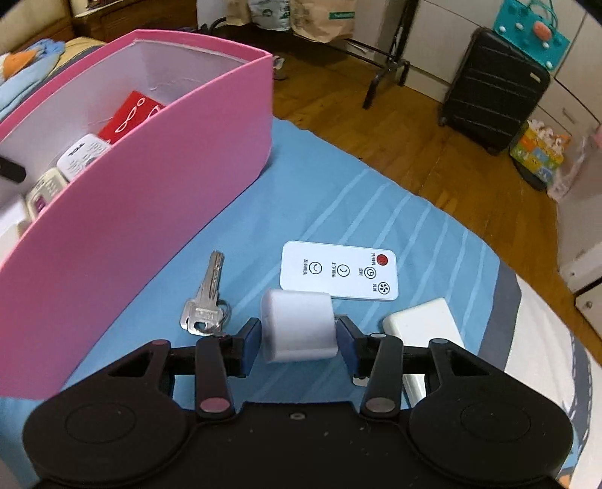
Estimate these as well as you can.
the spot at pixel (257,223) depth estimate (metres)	0.213
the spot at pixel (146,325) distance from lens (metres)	0.171
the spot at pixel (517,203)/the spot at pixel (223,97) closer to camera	spot at pixel (223,97)
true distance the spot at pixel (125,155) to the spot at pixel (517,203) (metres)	1.276
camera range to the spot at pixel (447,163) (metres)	0.919
